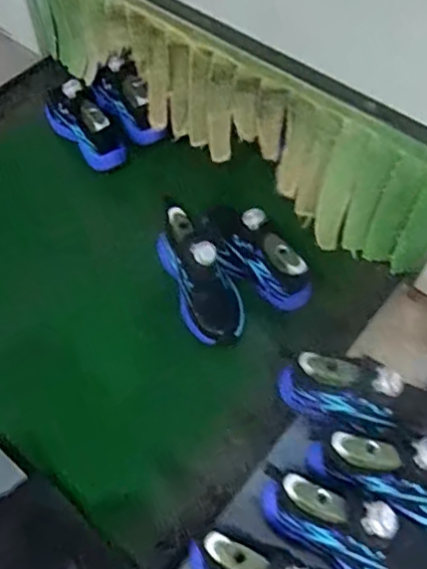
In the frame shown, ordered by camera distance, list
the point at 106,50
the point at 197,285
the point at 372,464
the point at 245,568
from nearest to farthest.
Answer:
1. the point at 245,568
2. the point at 372,464
3. the point at 197,285
4. the point at 106,50

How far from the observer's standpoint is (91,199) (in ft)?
3.286

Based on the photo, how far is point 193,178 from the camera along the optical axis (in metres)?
0.982

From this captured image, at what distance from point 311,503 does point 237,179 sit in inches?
21.29

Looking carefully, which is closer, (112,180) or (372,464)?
(372,464)

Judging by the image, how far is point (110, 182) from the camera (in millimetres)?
999

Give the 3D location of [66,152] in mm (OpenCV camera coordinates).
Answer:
(-264, -237, 1025)

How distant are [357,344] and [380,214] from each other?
18.2 cm

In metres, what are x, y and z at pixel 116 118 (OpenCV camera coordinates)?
(-0.170, -0.291, 1.005)

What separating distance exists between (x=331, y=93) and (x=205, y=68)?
0.710ft

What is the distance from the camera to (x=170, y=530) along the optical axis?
0.680m

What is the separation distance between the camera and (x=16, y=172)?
3.331 ft

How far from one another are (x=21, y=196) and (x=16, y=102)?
0.192m

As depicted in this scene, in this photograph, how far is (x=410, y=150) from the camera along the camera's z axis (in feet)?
2.258

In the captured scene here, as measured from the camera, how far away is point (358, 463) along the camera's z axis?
630mm

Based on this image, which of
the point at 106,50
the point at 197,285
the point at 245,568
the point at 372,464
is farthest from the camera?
the point at 106,50

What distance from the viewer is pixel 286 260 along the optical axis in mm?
787

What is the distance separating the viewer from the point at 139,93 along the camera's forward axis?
922 millimetres

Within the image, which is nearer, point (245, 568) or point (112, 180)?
point (245, 568)

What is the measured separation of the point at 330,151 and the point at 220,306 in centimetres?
25.7

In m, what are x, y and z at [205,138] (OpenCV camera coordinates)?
(-0.013, -0.238, 0.938)

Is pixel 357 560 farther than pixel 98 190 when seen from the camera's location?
No

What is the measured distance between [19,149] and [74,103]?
177 mm
